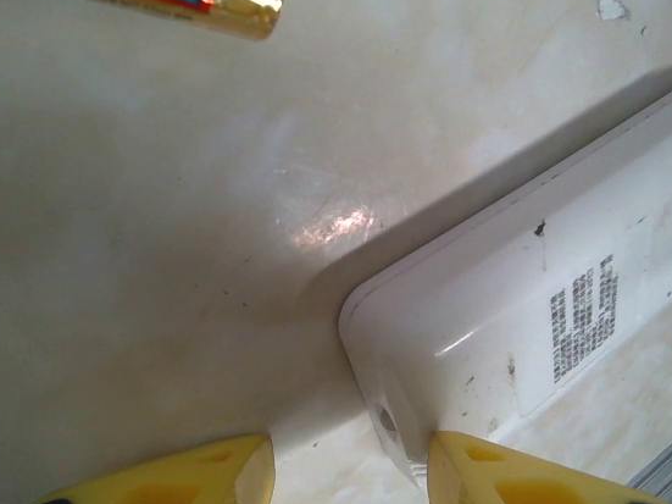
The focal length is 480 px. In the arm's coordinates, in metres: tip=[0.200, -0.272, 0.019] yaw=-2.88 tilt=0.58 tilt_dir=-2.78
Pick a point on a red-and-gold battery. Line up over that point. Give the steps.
Red-and-gold battery: pixel (242, 7)
Spot straight below the gripper: (329, 432)
Error right in the image ≈ -0.017 m
Error up in the image ≈ 0.075 m
Image right, in the arm's axes = (cos(yaw), sin(yaw)) = (cos(-2.88), sin(-2.88)) = (-0.966, -0.259)
Image up, in the arm's axes = (-sin(yaw), cos(yaw)) = (0.259, -0.966)
Move = error right × image right + error up × image up = -0.017 × (-0.966, -0.259) + 0.075 × (0.259, -0.966) = (0.036, -0.068) m
New position = tip + move = (0.200, -0.272) + (0.036, -0.068) = (0.236, -0.340) m
Length of the move = √(0.036² + (-0.068)²) = 0.077 m
Already lined up (within 0.02 m)? 0.077 ≥ 0.02, so no
